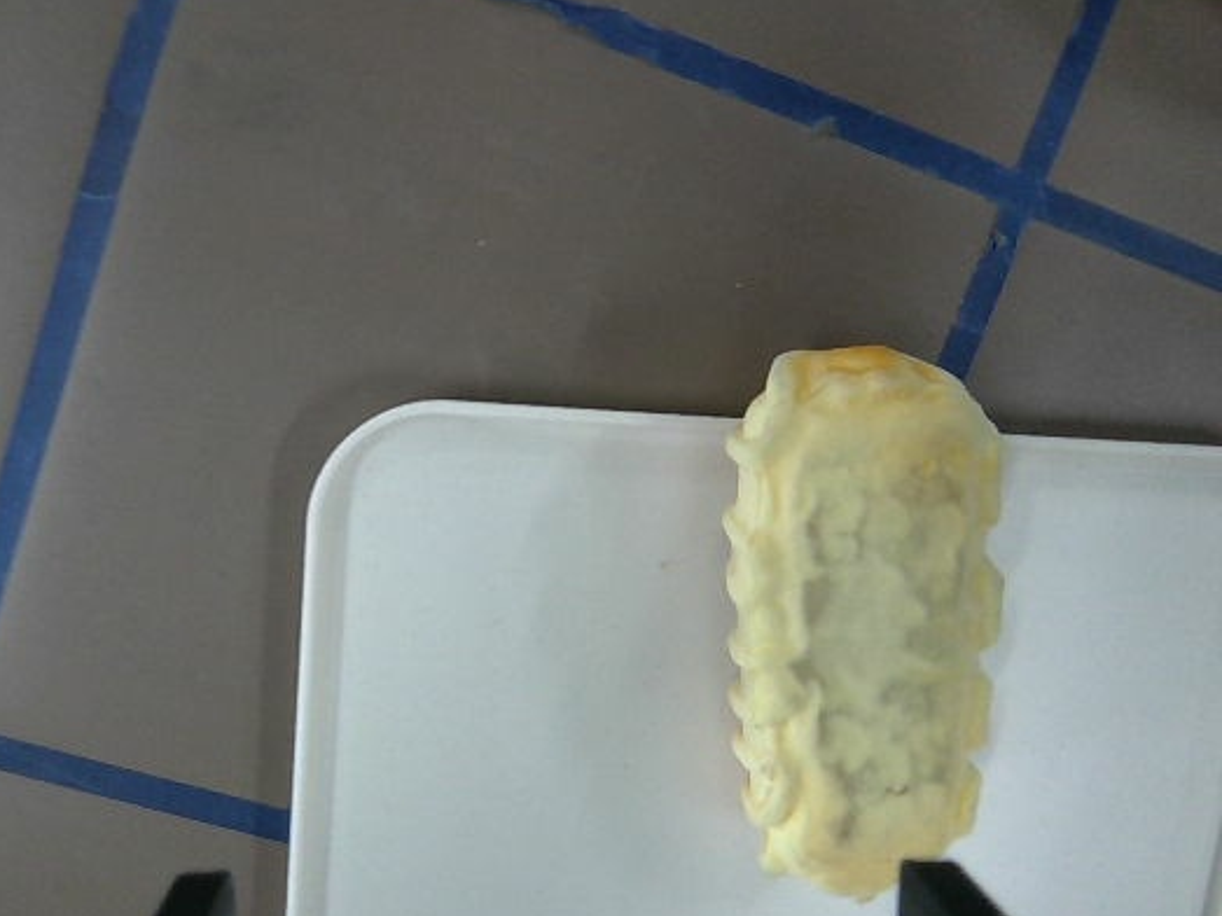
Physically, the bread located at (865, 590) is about 0.147 meters in length.
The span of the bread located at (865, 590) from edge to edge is 0.066 meters.
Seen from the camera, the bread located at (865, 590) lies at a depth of 0.272 meters.
